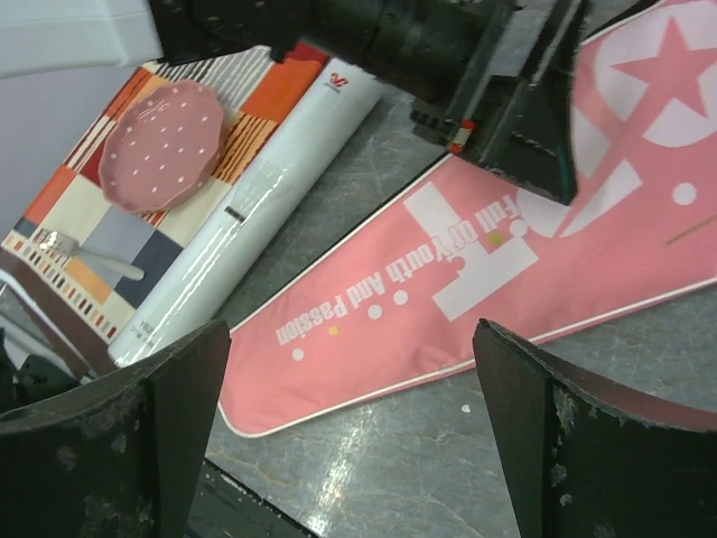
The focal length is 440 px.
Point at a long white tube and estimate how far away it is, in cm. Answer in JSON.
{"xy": [309, 139], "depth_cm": 44.8}
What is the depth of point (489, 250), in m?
0.362
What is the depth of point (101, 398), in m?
0.084
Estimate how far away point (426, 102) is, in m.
0.282
